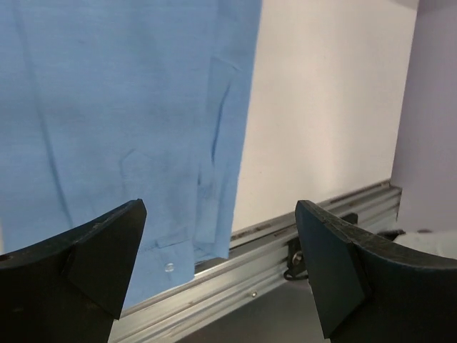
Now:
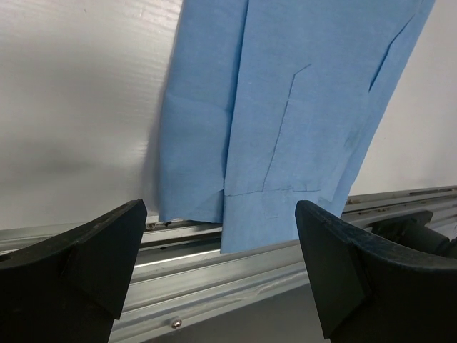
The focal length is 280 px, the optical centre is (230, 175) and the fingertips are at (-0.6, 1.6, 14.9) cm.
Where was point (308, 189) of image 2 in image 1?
[176, 241]
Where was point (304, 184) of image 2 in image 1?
[170, 238]
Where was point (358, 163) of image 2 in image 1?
[230, 204]
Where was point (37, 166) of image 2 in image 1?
out of view
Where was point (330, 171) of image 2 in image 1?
[193, 221]
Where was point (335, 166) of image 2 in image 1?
[200, 216]
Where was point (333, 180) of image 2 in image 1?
[205, 225]
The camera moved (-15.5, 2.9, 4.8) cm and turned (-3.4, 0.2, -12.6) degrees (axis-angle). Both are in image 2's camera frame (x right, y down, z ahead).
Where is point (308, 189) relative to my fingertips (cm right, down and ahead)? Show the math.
In image 1: (176, 241)
Lens distortion: small
Corrected for the turn = (176, 241) rotated by (3.4, -0.2, 12.6) degrees = (164, 211)
Disparity in x = 164 − 308 = -144 px
Pixels from centre = 164 − 230 = -66 px
Depth = (focal length × move right − pixels from centre × move ahead) / disparity = (280 × (-15.5) − (-66) × 4.8) / (-144) = (-4340 − (-316.8)) / (-144) = -4023.2 / (-144) = 27.9 cm
Right of the camera = (x − centre x) × depth / focal length = (308 − 230) × 27.9 / 280 = 7.8 cm
Down from the camera = (y − centre y) × depth / focal length = (189 − 175) × 27.9 / 280 = 1.4 cm
Offset = (right, down, depth) − fingertips = (7.8, 1.4, 27.9) − (-0.6, 1.6, 14.9) = (8.4, -0.2, 13.0) cm
Is that point where the fingertips would close? no
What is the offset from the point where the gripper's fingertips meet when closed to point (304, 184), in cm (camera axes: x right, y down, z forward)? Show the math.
In image 1: (170, 238)
Lens distortion: small
Corrected for the turn = (170, 238) rotated by (3.4, -0.2, 12.6) degrees = (159, 206)
Disparity in x = 159 − 304 = -145 px
Pixels from centre = 159 − 230 = -71 px
Depth = (focal length × move right − pixels from centre × move ahead) / disparity = (280 × (-15.5) − (-71) × 4.8) / (-145) = (-4340 − (-340.8)) / (-145) = -3999.2 / (-145) = 27.6 cm
Right of the camera = (x − centre x) × depth / focal length = (304 − 230) × 27.6 / 280 = 7.3 cm
Down from the camera = (y − centre y) × depth / focal length = (184 − 175) × 27.6 / 280 = 0.9 cm
Offset = (right, down, depth) − fingertips = (7.3, 0.9, 27.6) − (-0.6, 1.6, 14.9) = (7.9, -0.7, 12.7) cm
Is that point where the fingertips would close? no
